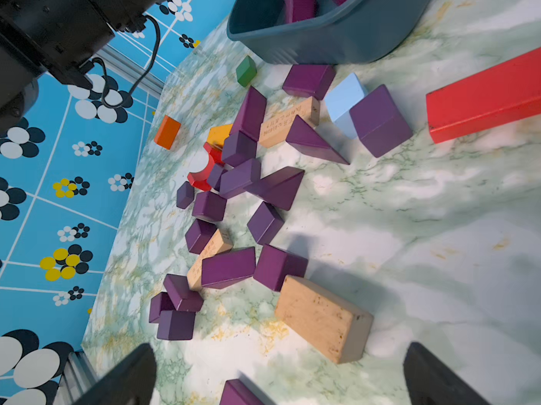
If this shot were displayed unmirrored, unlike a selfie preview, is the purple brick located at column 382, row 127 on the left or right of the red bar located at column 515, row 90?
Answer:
left
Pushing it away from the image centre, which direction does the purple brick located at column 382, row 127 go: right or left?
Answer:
right
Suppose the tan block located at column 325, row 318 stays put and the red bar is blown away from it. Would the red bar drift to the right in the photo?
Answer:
yes
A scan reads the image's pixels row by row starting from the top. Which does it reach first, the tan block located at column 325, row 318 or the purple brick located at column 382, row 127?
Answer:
the purple brick
